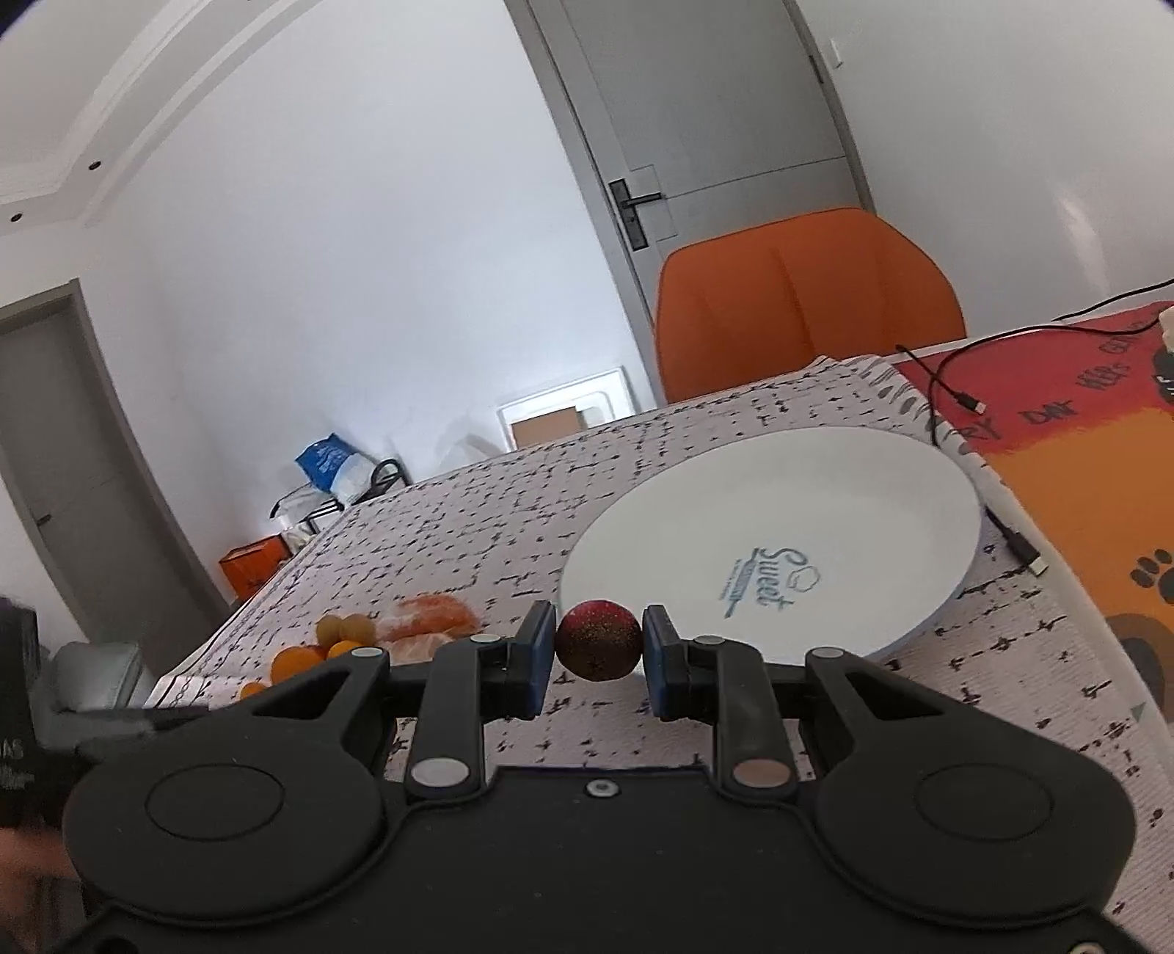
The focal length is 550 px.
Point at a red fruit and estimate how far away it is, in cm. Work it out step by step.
Location: (596, 641)
Edge pixels: (598, 600), (598, 681)
Apparent size = 681 − 600 = 81 px
Actual size ≈ 1.9 cm
Distance from the camera = focal length × actual size / apparent size = 550 × 1.9 / 81 = 12.9 cm
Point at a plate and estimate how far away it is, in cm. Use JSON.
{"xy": [789, 541], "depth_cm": 28.6}
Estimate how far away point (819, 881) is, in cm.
3.8
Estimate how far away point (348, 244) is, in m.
1.706
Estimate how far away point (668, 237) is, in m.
1.588
